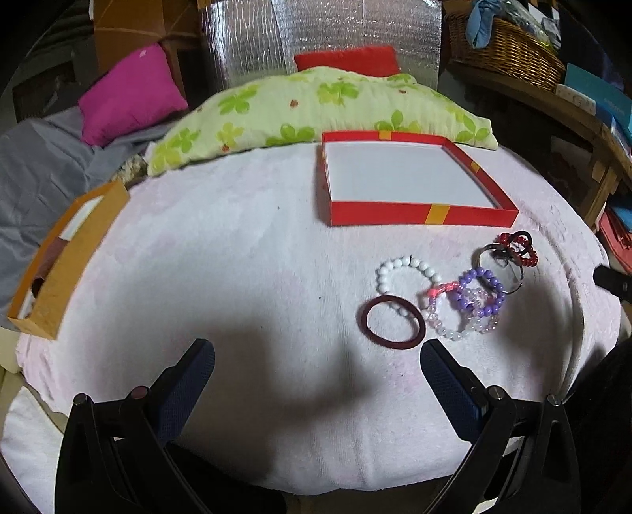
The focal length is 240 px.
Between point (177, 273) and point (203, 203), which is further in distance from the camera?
point (203, 203)

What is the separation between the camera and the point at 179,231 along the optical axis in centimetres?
29.5

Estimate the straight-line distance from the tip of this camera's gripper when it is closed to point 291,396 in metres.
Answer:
0.070

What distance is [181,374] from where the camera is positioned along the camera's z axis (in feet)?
0.243

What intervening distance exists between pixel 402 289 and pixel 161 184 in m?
0.503

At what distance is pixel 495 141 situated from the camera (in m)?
0.448

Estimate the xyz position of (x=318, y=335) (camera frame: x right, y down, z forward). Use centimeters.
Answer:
(0.3, 5.2, 19.3)

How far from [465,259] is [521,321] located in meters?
0.094

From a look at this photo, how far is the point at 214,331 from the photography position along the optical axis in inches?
7.83

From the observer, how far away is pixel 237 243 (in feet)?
0.878

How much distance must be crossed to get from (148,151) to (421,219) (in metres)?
0.714

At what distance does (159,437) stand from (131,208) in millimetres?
496

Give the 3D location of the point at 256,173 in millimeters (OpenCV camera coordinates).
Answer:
(-100, -166, 381)

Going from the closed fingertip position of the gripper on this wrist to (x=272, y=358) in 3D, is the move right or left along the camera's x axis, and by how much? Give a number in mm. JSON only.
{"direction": "left", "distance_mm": 34}

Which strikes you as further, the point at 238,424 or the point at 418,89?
the point at 418,89

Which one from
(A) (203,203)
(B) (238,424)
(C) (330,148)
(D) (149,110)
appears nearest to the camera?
(B) (238,424)

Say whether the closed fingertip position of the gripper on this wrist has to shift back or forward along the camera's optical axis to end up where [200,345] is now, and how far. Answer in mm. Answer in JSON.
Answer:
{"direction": "back", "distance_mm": 37}

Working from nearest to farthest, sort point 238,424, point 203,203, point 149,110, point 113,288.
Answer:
point 238,424, point 113,288, point 203,203, point 149,110

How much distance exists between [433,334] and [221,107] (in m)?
0.589

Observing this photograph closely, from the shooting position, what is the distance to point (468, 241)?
245mm

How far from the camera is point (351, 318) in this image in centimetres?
20.1

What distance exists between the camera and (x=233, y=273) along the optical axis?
24.0 centimetres

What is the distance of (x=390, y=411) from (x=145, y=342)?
232mm

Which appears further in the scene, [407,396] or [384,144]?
[384,144]

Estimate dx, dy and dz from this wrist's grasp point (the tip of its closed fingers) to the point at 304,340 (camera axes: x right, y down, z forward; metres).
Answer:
(-0.009, 0.021, 0.061)

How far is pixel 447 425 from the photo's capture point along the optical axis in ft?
0.451

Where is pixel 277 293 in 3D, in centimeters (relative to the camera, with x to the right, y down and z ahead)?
(-3.5, 2.1, 22.1)
